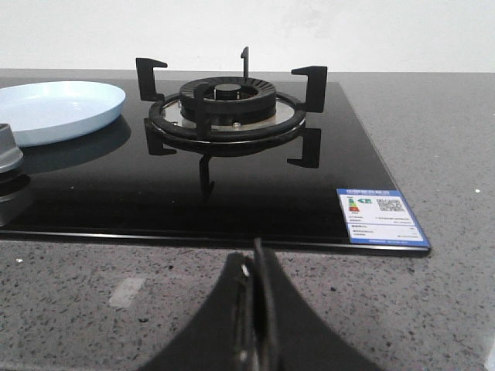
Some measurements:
Input: Check whether the label sits less than 4.6 inches away from the jaw tips. Answer yes or no.
Output: No
Input: How far must I translate sideways so my jaws align with the plate at (56, 111) (inches)? Tell me briefly.
Output: Approximately 8.8 inches left.
Input: Could you estimate how far the plate at (56, 111) is from the camera (inches)? Tell me briefly.
Output: It's 17.4 inches away.
